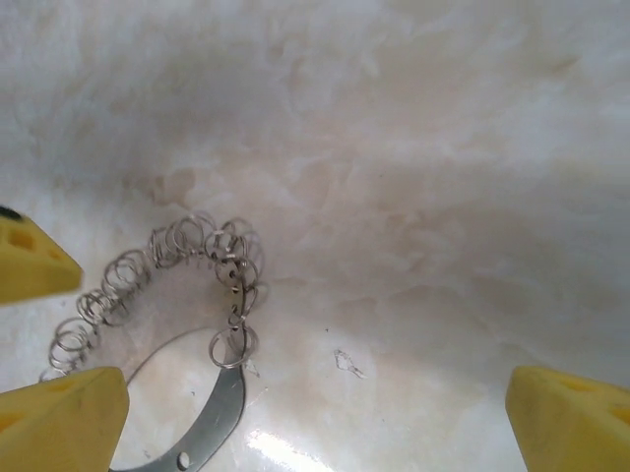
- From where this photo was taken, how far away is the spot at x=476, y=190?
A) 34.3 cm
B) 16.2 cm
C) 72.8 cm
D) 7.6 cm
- B) 16.2 cm
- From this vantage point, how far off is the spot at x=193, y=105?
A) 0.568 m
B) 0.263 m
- B) 0.263 m
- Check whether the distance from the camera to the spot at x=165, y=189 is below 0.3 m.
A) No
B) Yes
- B) Yes
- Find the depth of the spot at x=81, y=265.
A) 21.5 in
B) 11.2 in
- B) 11.2 in
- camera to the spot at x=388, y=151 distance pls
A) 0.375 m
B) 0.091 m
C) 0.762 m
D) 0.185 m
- D) 0.185 m
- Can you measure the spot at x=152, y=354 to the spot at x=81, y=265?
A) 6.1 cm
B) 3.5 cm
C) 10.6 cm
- C) 10.6 cm
